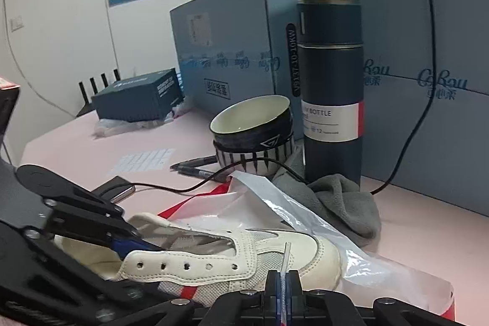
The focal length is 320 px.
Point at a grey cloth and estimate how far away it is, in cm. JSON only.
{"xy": [334, 198], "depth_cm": 28.4}
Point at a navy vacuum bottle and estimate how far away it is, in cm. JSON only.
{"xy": [329, 38], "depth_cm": 25.9}
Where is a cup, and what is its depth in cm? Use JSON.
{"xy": [252, 131], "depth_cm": 37.4}
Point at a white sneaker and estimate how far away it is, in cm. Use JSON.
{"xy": [220, 263], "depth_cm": 20.7}
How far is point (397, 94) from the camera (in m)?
0.32
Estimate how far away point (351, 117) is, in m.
0.30
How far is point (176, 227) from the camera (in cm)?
23.0
